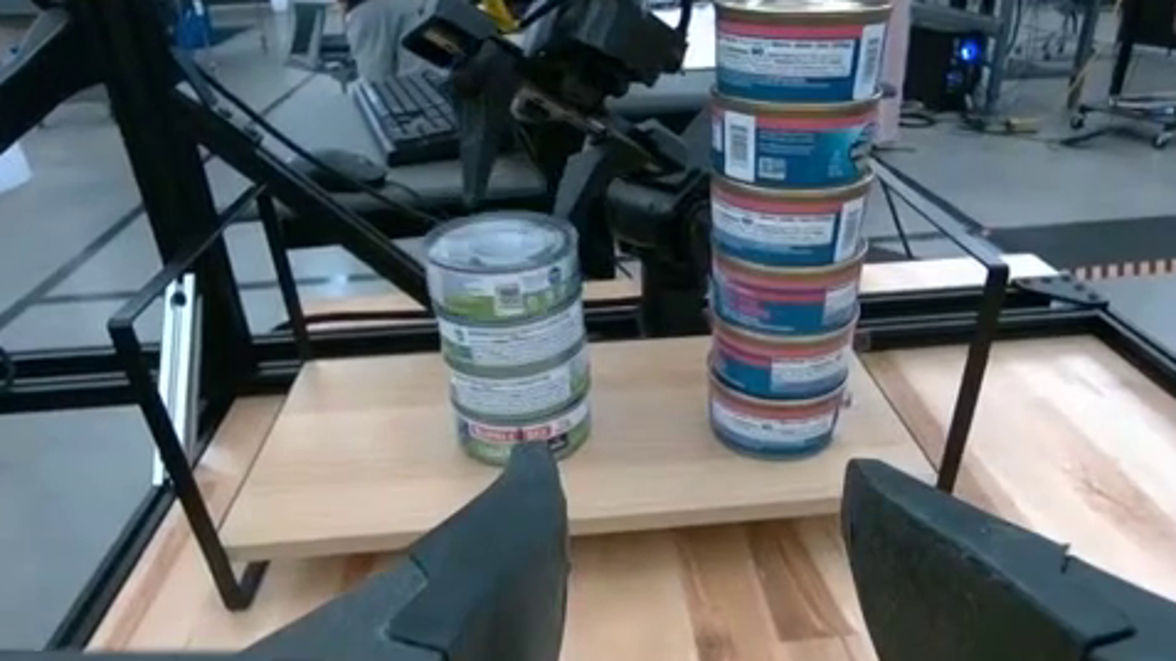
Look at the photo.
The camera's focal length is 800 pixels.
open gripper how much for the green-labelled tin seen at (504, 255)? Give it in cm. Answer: Approx. 7.9 cm
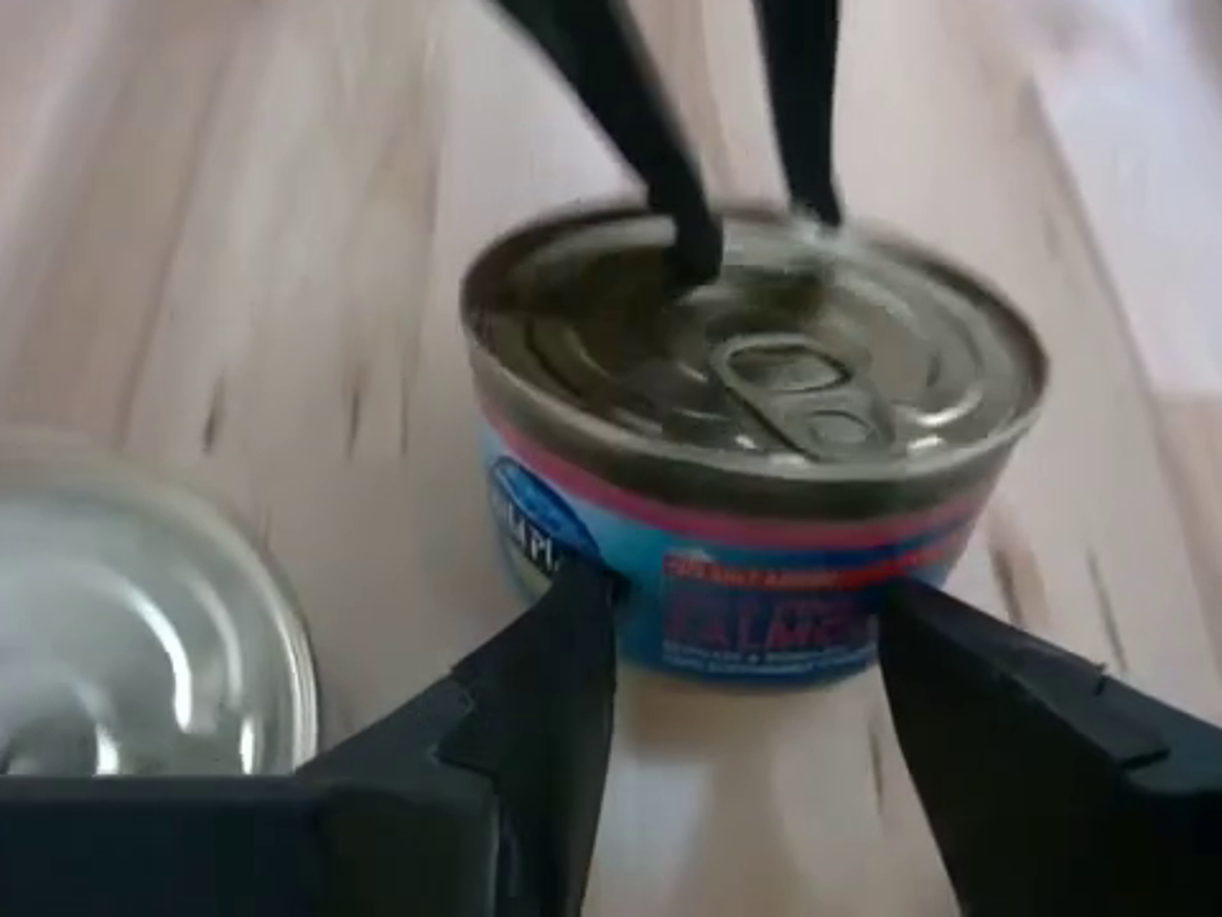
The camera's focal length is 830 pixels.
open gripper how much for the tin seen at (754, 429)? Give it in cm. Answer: Approx. 7.1 cm
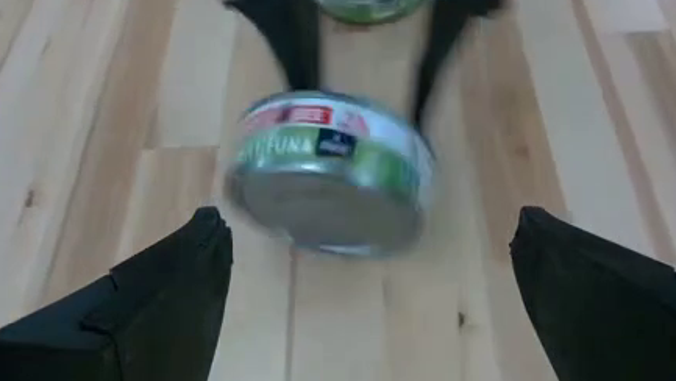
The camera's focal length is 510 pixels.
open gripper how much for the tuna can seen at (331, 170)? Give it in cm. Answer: Approx. 7.8 cm
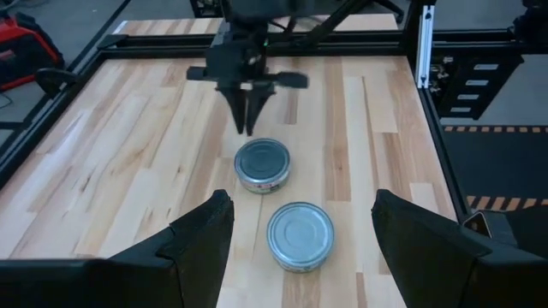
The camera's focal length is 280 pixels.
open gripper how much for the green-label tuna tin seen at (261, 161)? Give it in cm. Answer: Approx. 8.3 cm
